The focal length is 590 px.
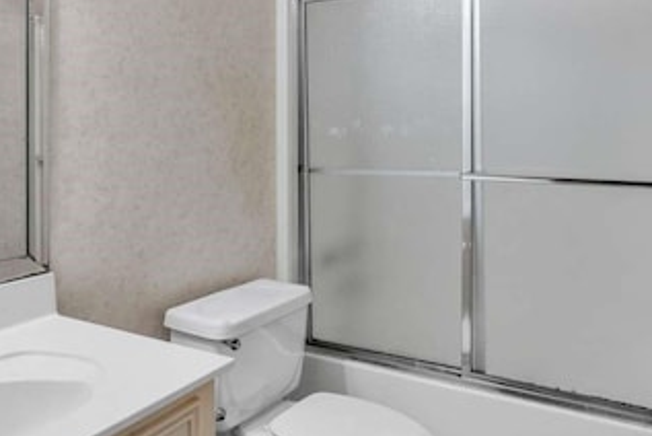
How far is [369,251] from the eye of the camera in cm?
223

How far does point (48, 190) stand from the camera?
1418 millimetres

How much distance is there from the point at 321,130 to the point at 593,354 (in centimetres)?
118

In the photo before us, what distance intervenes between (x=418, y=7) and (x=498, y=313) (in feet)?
3.49

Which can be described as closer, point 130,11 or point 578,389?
point 130,11

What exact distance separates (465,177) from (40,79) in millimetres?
1304

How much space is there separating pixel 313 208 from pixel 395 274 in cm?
41

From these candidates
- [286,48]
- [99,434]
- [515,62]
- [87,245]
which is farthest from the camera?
[286,48]

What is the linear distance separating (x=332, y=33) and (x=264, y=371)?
3.98 feet

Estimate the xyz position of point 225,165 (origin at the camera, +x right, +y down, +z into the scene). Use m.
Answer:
(-0.34, -0.19, 2.02)

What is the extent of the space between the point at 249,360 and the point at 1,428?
0.74 m

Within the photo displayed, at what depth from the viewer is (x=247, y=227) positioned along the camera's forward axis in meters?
2.16

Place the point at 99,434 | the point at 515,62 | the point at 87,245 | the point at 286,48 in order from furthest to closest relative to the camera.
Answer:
the point at 286,48 → the point at 515,62 → the point at 87,245 → the point at 99,434

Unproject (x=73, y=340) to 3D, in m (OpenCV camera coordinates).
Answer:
(-0.54, 0.25, 1.30)

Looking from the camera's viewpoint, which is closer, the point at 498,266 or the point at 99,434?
the point at 99,434

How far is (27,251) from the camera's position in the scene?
141cm

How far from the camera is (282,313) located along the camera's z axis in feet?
6.20

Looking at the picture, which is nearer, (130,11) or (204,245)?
(130,11)

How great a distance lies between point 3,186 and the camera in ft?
4.41

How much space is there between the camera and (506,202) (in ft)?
6.31

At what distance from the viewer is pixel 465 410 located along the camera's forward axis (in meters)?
2.02

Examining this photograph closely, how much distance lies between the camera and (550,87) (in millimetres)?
1800

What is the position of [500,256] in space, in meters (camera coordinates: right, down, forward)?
(0.57, 0.11, 1.95)
